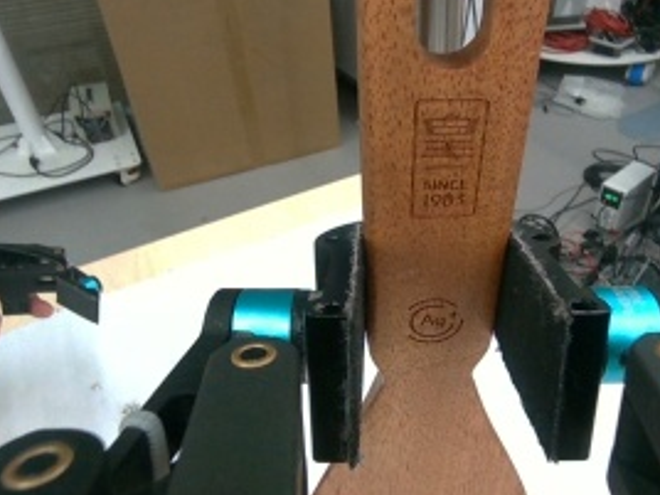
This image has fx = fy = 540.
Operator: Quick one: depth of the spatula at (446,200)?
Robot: 84 millimeters
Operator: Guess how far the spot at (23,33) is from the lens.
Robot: 2274 millimeters
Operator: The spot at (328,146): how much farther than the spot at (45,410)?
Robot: 1719 millimeters
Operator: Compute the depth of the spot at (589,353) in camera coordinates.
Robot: 69 millimeters
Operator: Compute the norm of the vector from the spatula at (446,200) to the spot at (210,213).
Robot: 1898 millimeters
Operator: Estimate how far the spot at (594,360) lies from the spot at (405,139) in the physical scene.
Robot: 41 millimeters
